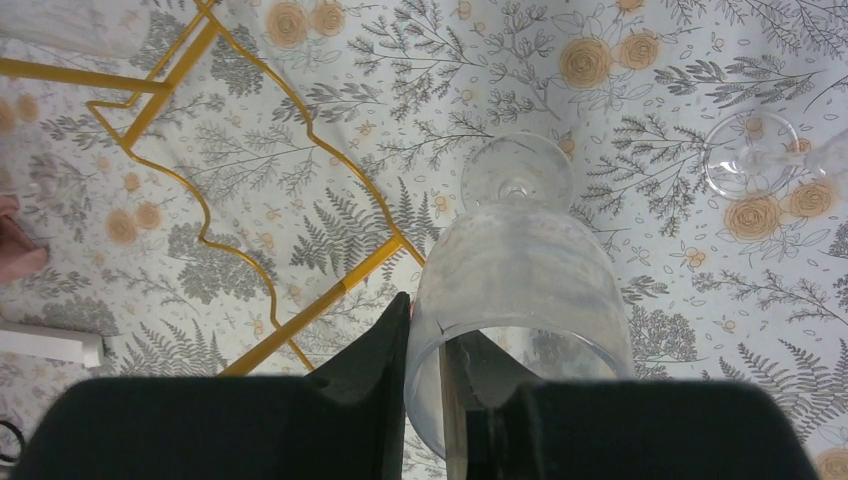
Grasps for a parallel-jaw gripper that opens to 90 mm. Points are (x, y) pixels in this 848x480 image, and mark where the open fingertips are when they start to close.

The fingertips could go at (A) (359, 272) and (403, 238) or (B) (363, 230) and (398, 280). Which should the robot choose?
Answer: B

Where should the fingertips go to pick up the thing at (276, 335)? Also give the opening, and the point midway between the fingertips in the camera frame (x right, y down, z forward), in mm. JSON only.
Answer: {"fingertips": [[282, 298], [302, 363]], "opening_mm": 48, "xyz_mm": [-92, 59, 292]}

